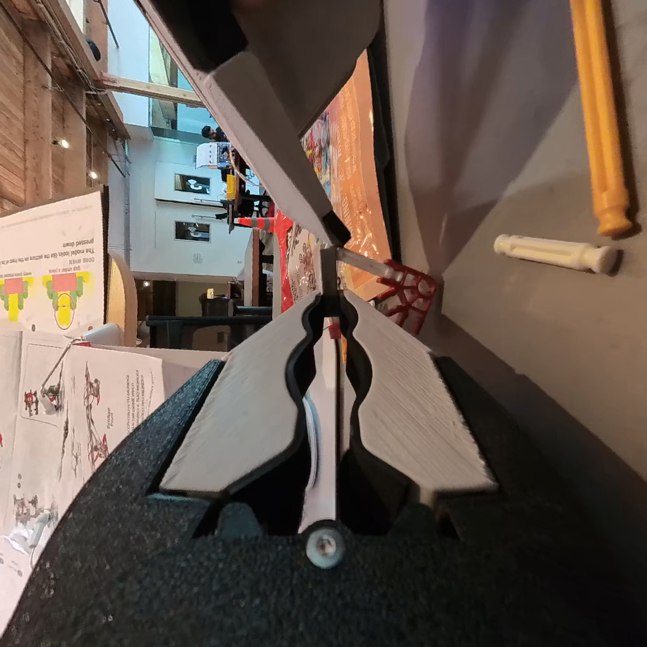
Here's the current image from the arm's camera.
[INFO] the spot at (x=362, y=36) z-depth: 10.5 centimetres.
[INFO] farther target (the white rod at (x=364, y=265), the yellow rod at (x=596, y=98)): The white rod.
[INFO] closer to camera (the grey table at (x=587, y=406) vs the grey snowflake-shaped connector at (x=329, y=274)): The grey table.
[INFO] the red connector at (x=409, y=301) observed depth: 14.5 centimetres.
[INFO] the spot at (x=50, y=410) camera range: 28.0 centimetres.
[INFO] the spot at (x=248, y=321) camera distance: 140.8 centimetres.
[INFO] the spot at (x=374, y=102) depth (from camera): 19.1 centimetres.
